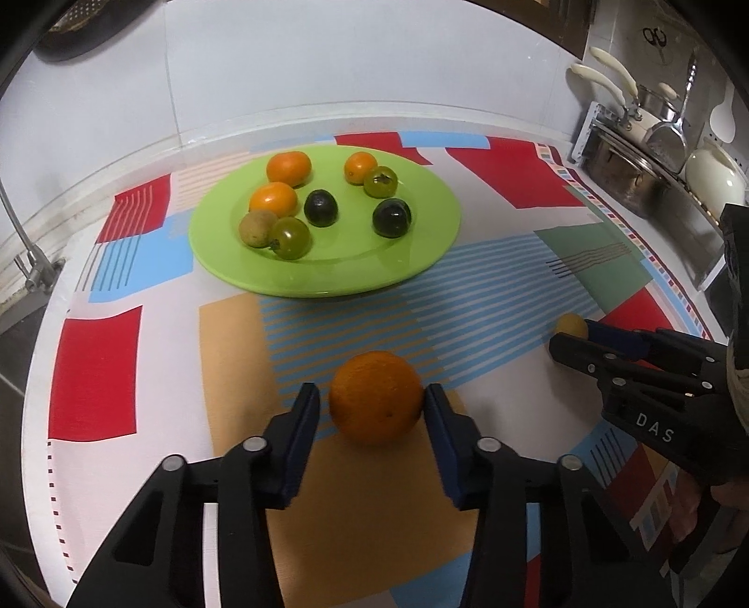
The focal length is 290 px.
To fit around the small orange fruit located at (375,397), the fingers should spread 4 cm.
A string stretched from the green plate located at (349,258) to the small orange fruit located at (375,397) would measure 11 cm.
